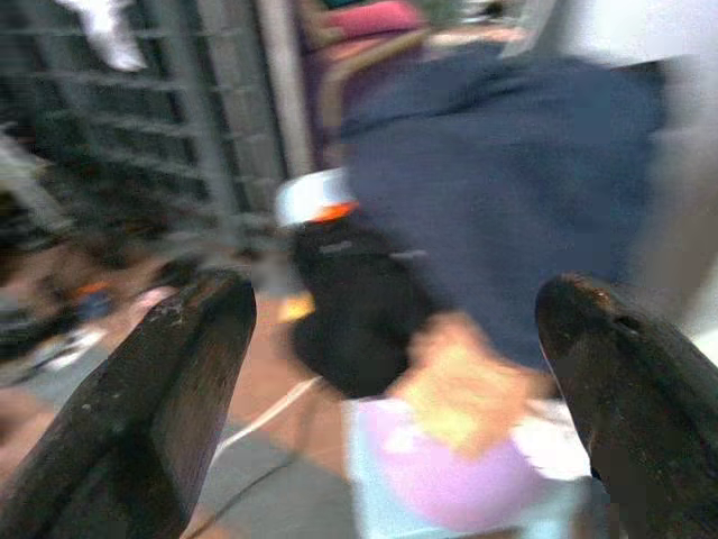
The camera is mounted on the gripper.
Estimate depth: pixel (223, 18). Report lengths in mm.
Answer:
1055 millimetres
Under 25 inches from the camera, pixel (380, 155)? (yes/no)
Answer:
yes
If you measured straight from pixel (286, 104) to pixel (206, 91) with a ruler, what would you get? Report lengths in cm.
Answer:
20.3 centimetres
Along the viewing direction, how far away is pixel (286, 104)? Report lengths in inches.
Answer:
48.0 inches
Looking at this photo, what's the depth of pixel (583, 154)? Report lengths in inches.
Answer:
11.2 inches
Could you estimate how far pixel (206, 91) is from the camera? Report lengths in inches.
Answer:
45.7 inches
